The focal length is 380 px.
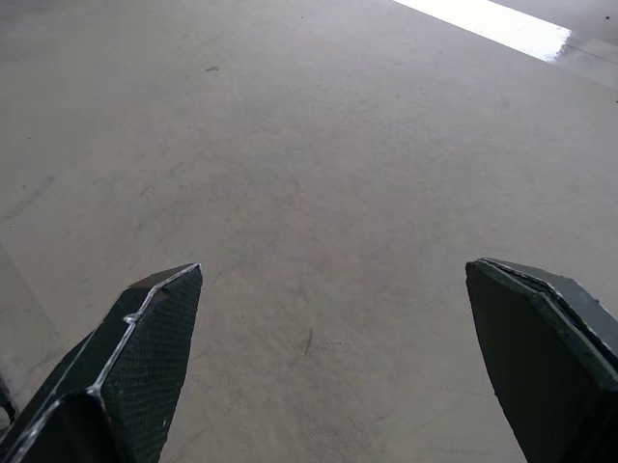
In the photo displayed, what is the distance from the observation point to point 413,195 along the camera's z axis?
189mm

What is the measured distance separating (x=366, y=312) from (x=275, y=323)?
3.7cm

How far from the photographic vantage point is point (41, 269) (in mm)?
169

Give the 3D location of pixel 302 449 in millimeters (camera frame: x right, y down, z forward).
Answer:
(-1, 72, 126)

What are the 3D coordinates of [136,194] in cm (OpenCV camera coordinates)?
(-8.7, -2.0, 19.3)

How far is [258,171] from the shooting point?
0.201 m

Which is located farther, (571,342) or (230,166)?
(230,166)

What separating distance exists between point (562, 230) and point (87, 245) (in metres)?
0.220

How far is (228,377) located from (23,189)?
0.501 ft

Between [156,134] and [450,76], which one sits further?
[450,76]

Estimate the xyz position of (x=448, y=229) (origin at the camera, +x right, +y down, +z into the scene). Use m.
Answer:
(0.066, -0.002, 0.176)

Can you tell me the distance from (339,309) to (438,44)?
0.220m

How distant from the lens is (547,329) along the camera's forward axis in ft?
0.217

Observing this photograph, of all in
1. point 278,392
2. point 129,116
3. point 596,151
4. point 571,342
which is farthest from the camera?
point 129,116

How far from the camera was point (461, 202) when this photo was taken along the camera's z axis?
0.185 m

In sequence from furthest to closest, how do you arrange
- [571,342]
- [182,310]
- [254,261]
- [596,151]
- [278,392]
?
[596,151]
[254,261]
[278,392]
[182,310]
[571,342]

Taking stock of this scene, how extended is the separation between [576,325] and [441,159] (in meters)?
0.152

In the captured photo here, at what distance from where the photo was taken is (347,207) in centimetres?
18.5

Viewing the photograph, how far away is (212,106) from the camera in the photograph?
0.233 metres

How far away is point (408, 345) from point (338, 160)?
0.104 metres

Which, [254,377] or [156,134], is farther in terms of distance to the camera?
[156,134]

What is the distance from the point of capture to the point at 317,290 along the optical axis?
0.525 feet

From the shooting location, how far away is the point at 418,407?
0.428 ft
